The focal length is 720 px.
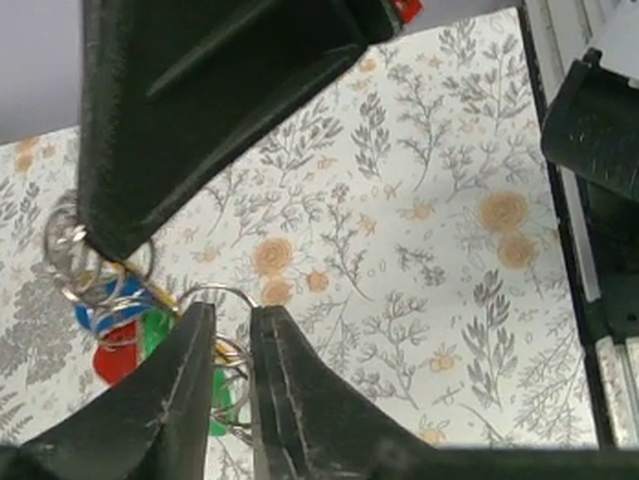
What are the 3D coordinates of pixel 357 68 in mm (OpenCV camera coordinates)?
(38, -177, 747)

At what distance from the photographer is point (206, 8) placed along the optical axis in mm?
160

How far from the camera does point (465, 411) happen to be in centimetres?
52.1

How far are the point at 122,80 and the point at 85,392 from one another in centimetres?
55.0

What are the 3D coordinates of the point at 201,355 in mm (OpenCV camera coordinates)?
(-20, 19, 118)

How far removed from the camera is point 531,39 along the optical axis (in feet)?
2.320

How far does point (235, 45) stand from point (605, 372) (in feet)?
1.386

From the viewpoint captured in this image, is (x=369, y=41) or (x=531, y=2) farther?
(x=531, y=2)

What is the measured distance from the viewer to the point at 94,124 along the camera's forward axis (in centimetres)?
15.4

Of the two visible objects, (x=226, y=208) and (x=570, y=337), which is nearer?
(x=570, y=337)

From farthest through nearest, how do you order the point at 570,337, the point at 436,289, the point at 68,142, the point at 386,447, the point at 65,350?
the point at 68,142
the point at 65,350
the point at 436,289
the point at 570,337
the point at 386,447

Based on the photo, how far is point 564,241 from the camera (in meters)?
0.566

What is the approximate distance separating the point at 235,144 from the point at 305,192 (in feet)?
1.688

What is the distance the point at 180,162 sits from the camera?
161 millimetres

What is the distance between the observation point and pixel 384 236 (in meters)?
0.624

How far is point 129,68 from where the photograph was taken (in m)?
0.151

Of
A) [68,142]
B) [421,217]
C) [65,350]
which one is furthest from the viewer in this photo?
[68,142]

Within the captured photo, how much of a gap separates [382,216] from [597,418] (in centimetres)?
23.7

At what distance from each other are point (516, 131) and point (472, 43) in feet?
0.407

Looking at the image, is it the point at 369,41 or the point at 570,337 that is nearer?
the point at 369,41

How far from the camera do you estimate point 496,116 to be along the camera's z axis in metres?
0.653

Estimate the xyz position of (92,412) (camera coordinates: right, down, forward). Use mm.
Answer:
(-28, 21, 86)

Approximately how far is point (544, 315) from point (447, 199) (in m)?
0.134
